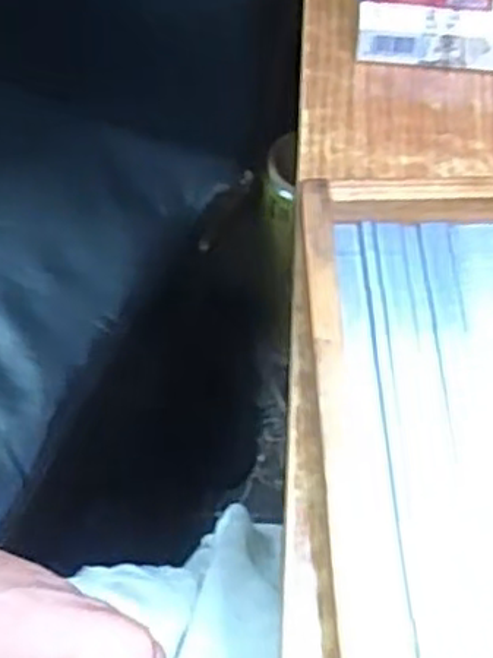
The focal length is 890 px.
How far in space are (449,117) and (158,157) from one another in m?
0.486

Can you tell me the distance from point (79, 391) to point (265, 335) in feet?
1.237

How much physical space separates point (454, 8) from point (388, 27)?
33mm

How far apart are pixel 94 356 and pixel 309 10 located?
410 millimetres

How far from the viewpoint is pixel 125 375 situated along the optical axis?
31.82 inches

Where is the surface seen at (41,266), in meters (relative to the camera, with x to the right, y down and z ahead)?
(-0.184, -0.056, 0.813)

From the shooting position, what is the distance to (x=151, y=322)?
0.841m

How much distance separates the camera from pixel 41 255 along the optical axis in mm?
817

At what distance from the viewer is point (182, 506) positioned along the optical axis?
0.881 m

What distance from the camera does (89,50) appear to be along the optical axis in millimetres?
964

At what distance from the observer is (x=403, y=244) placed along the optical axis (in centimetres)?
38.4

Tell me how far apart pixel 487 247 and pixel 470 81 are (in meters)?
0.106

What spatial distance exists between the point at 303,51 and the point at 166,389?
1.544ft

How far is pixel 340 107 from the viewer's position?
0.434 m

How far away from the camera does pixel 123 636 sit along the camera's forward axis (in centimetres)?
24.5

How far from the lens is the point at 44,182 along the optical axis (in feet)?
2.804

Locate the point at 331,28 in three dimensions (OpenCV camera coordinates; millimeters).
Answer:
(45, -157, 460)

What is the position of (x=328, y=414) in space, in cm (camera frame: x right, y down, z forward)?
(3.1, 3.2, 32.7)
